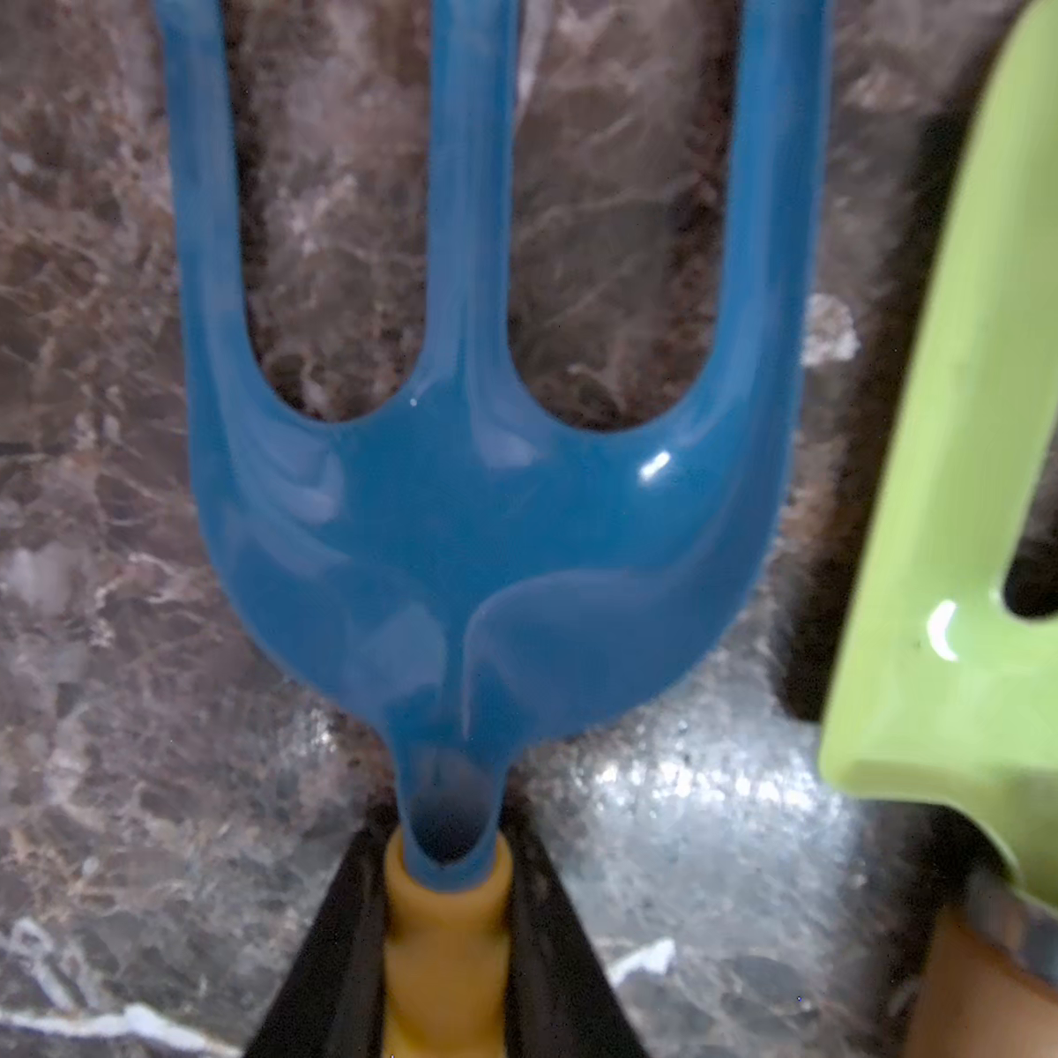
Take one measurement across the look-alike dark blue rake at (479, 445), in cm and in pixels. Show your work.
True size ≈ 7.5 cm
Edge pixels: (189, 445), (789, 445)
Size in pixels = 789 - 189 = 600 px
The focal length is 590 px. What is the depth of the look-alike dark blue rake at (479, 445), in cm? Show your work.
Distance from the camera = focal length × true size / size in pixels = 590 × 7.5 / 600 = 7.4 cm
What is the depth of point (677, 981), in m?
0.096
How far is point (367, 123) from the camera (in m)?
0.067
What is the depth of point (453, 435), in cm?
7.2
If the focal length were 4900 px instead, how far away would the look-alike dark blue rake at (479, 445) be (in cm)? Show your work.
Distance from the camera = focal length × true size / size in pixels = 4900 × 7.5 / 600 = 61.2 cm
